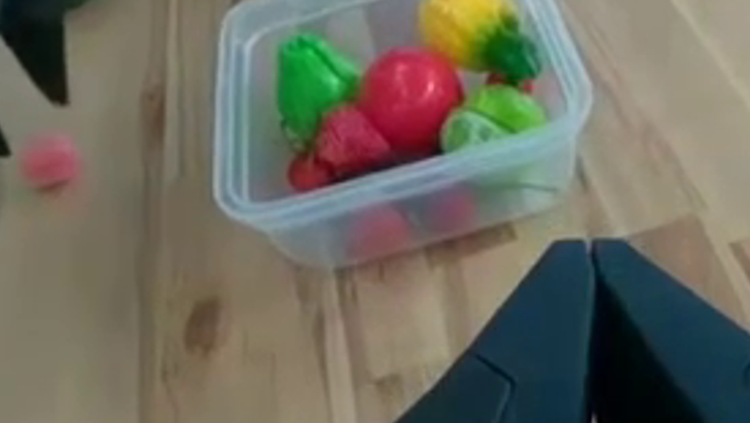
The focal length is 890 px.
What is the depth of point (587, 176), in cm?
43.5
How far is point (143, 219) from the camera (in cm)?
46.1
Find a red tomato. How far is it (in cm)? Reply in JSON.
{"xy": [407, 94], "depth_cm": 43.4}
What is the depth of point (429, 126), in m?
0.43
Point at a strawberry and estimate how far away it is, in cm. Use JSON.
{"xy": [353, 151], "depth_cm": 43.5}
